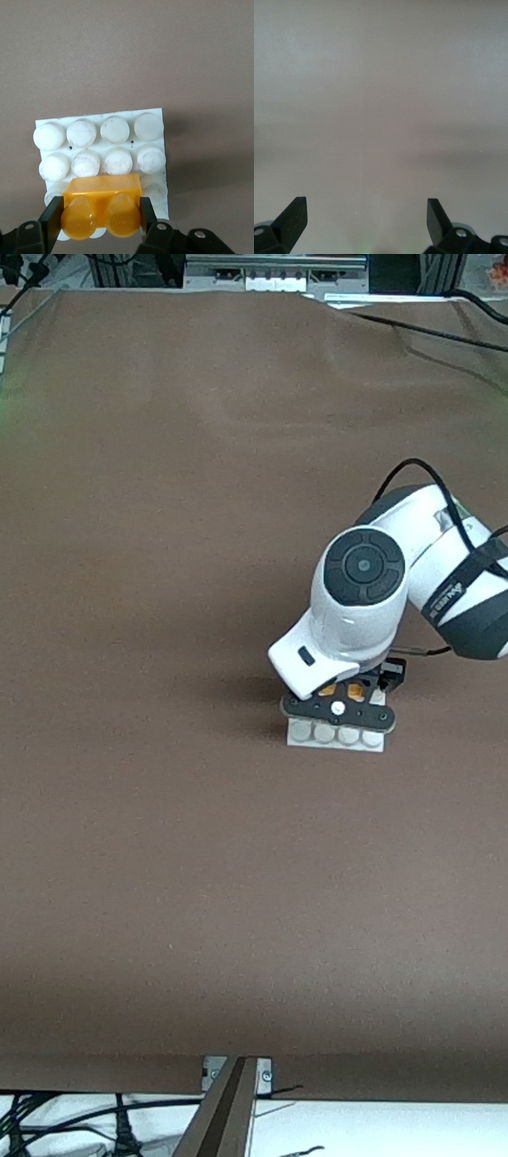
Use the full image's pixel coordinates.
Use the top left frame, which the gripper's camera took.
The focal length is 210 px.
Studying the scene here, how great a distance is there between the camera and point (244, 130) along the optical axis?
0.213m

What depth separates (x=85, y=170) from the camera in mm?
187

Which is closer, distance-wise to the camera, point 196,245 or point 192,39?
point 196,245

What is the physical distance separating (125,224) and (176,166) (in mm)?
95

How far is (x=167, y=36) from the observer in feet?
0.638

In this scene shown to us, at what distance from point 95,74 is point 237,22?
0.140 m

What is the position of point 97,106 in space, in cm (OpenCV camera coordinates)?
(-2.9, -2.0, 20.3)

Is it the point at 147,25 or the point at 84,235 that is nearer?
the point at 84,235

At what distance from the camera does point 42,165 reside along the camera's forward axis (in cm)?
18.7

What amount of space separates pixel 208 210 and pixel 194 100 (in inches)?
4.77

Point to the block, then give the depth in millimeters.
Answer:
(103, 203), 158 millimeters

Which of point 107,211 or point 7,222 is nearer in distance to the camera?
point 107,211

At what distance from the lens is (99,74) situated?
0.648 feet

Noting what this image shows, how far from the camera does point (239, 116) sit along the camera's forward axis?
8.28 inches

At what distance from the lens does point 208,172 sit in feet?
0.718

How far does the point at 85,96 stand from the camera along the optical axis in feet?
0.659

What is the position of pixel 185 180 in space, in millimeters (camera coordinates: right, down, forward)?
(61, 57, 219)

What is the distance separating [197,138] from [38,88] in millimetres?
167
